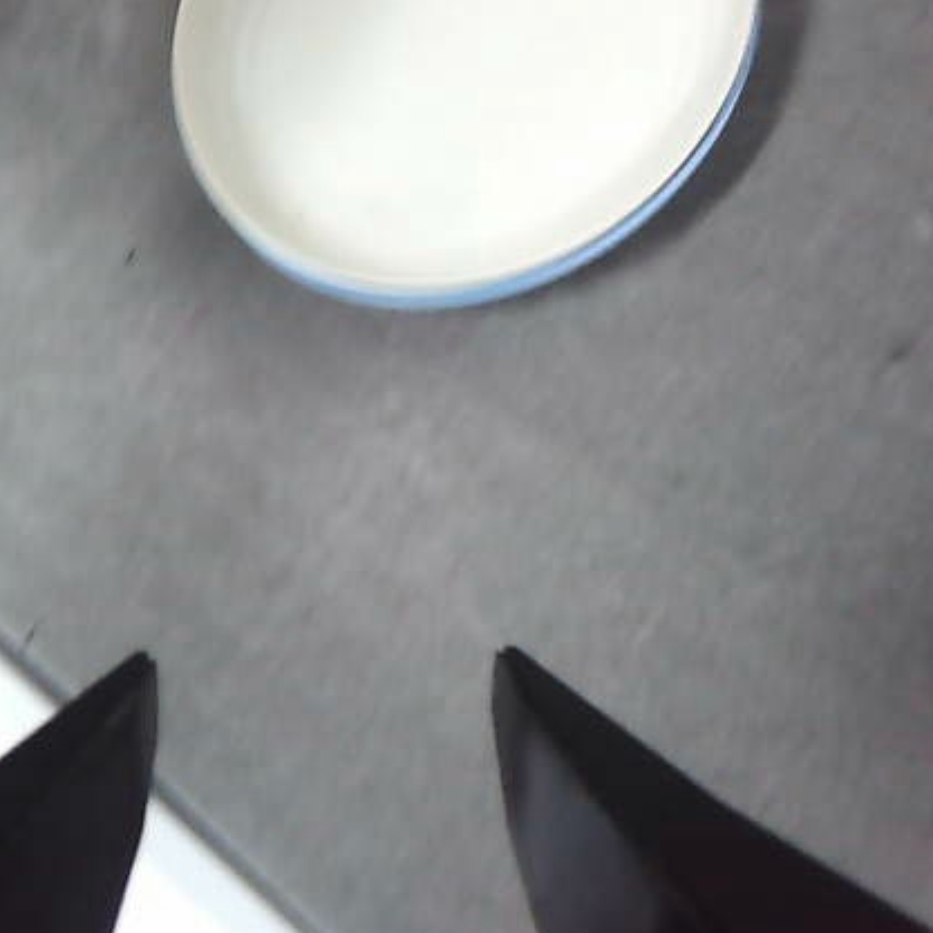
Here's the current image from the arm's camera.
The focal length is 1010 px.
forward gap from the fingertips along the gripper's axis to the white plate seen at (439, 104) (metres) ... 0.286
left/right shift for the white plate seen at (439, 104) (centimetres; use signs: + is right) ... 4.4
